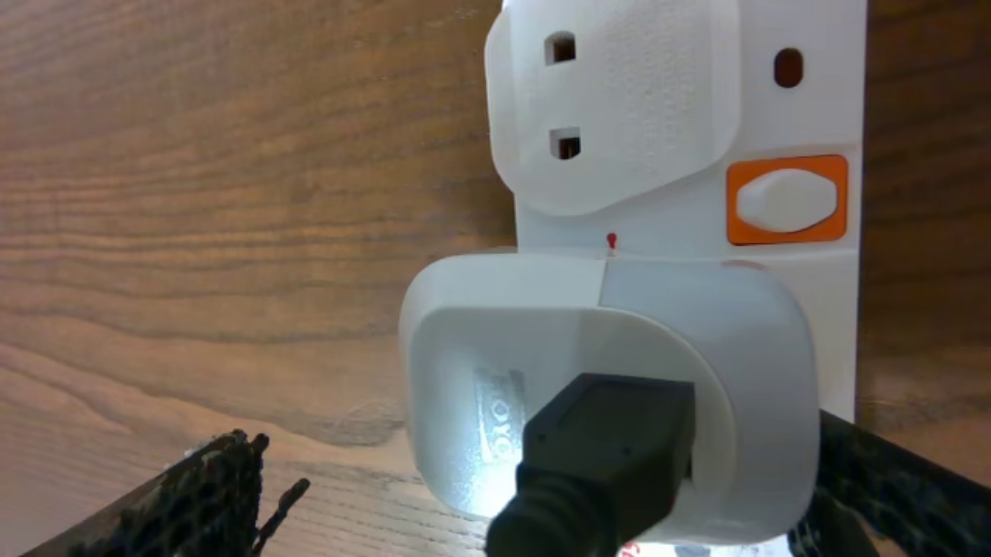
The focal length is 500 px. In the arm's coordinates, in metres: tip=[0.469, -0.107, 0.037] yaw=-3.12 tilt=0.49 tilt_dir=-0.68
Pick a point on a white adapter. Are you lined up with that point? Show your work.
White adapter: at (463, 356)
Where the gripper would land: (489, 460)
Gap right in the picture ~ -0.001 m
Gap up in the picture ~ 0.022 m
Picture right, in the arm's axes = (cos(yaw), sin(yaw)) = (cos(-3.12), sin(-3.12)) = (-1.000, -0.022)
Picture up, in the arm's axes = (-sin(yaw), cos(yaw)) = (0.022, -1.000)
Move = gap right * picture right + gap up * picture up = -0.001 * (-1.000, -0.022) + 0.022 * (0.022, -1.000) = (0.001, -0.022) m
Target = tip + move = (0.469, -0.107) + (0.001, -0.022) = (0.470, -0.129) m
Length of the move = sqrt(0.001**2 + (-0.022)**2) = 0.022 m
Lined up (within 0.02 m)? 0.022 >= 0.02, so no
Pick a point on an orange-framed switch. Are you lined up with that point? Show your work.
Orange-framed switch: at (790, 201)
Where the gripper would land: (489, 460)
Gap right in the picture ~ 0.050 m
Gap up in the picture ~ 0.049 m
Picture right, in the arm's axes = (cos(yaw), sin(yaw)) = (cos(-3.12), sin(-3.12)) = (-1.000, -0.022)
Picture up, in the arm's axes = (-sin(yaw), cos(yaw)) = (0.022, -1.000)
Move = gap right * picture right + gap up * picture up = 0.050 * (-1.000, -0.022) + 0.049 * (0.022, -1.000) = (-0.049, -0.050) m
Target = tip + move = (0.469, -0.107) + (-0.049, -0.050) = (0.420, -0.157) m
Length of the move = sqrt((-0.049)**2 + (-0.050)**2) = 0.070 m
Lined up (within 0.02 m)? 0.070 >= 0.02, so no
